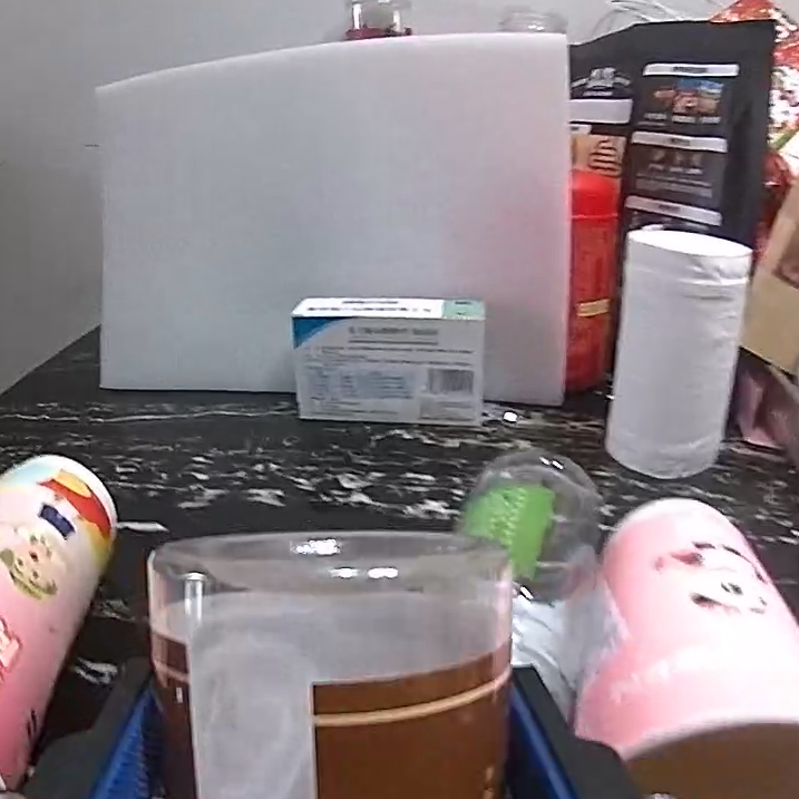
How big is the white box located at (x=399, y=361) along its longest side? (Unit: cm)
11.8 cm
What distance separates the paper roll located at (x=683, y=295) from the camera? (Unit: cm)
30.9 cm
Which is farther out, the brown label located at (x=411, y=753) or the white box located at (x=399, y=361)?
the white box
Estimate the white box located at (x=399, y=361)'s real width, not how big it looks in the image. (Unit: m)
0.078 m
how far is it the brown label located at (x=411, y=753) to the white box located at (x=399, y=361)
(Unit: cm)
35.0 cm
